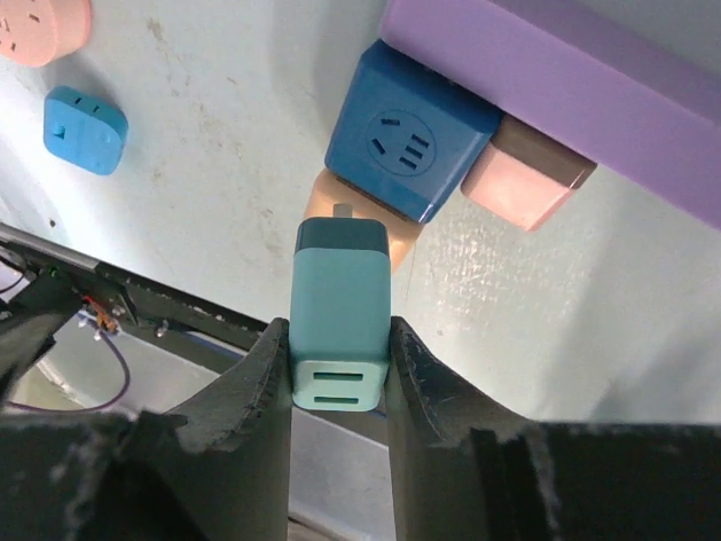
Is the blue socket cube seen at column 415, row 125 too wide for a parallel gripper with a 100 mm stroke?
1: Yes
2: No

2

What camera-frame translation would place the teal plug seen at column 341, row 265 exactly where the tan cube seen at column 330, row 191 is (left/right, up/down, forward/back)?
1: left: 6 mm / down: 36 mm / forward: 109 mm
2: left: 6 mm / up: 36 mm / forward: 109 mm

2

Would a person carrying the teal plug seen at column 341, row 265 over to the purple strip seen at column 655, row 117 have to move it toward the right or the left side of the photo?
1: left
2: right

2

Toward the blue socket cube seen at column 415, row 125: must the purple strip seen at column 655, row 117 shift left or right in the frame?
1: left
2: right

1

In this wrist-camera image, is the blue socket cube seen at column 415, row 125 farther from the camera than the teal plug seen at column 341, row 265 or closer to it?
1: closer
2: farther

2

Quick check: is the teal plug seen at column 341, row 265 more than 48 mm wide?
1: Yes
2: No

2

